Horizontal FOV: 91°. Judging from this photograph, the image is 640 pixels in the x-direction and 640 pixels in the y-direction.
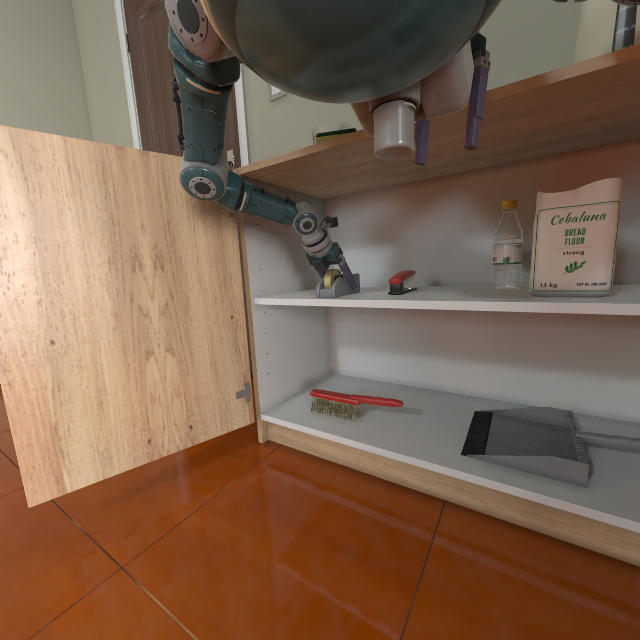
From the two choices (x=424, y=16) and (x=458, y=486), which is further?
(x=458, y=486)

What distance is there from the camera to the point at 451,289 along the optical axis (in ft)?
2.832

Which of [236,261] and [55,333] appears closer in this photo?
[55,333]

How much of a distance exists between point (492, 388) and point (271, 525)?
73.9 centimetres

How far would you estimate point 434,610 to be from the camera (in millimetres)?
475

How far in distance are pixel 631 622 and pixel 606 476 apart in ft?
0.762

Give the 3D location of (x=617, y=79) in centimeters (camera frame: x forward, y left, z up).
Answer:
(46.7, -44.7, 36.1)

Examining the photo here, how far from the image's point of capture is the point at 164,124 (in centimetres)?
165.8

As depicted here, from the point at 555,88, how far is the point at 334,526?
0.867 meters

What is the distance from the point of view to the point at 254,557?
0.578 m

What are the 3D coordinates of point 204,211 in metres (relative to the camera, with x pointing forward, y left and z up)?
(0.774, 0.288, 0.270)

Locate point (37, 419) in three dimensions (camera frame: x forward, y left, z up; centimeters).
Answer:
(61.2, 55.6, -19.6)

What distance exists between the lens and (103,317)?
0.664 metres

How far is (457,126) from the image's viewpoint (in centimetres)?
60.2

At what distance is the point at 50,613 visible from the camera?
1.633ft

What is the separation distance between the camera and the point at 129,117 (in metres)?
1.806

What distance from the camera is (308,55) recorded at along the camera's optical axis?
25.8 centimetres

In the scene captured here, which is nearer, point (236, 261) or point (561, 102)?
point (561, 102)

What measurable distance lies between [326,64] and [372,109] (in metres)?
0.113

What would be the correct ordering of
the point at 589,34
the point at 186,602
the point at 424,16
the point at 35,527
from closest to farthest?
1. the point at 424,16
2. the point at 186,602
3. the point at 589,34
4. the point at 35,527

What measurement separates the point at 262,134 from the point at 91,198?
0.900 metres

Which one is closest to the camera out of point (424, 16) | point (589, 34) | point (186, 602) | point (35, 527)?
point (424, 16)

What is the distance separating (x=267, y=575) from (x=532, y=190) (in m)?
1.068
